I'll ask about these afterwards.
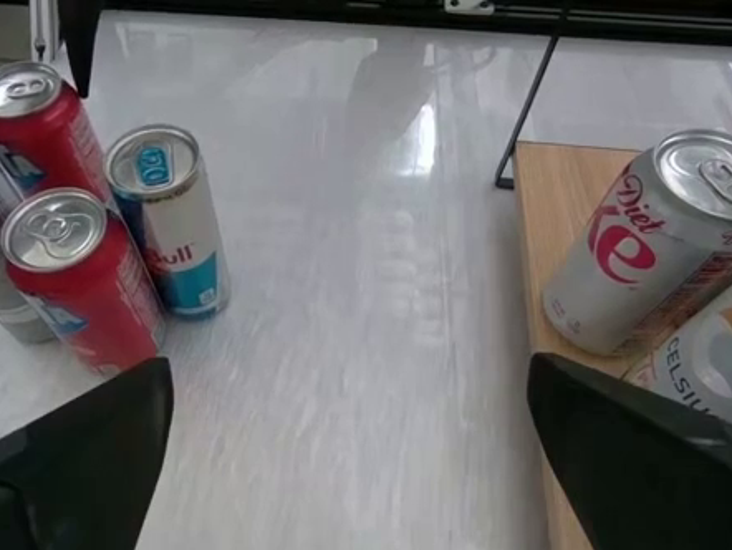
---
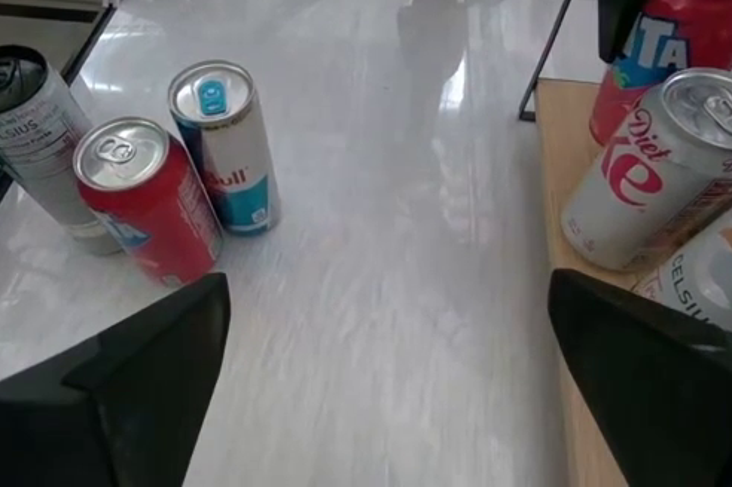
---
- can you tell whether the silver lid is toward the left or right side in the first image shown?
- Right
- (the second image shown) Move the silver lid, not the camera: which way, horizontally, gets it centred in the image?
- Right
